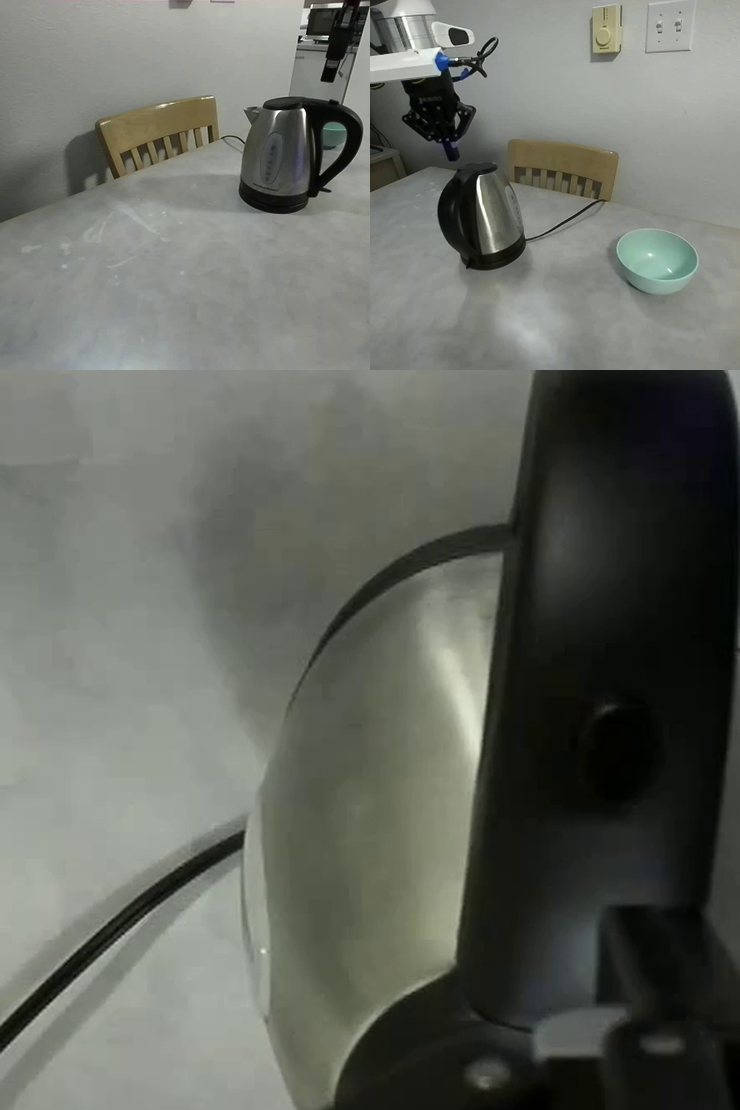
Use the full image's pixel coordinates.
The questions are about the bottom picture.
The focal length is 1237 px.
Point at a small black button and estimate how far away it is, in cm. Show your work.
Location: (622, 750)
Opposite edges: (613, 703), (625, 801)
Span in pixels = √((625 − 613)² + (801 − 703)²) = 99 px
Real span ≈ 1.6 cm
Depth = focal length × real span / span in pixels = 1237 × 1.6 / 99 = 20.0 cm
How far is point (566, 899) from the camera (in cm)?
20.8
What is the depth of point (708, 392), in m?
0.21
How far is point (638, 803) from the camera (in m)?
0.20
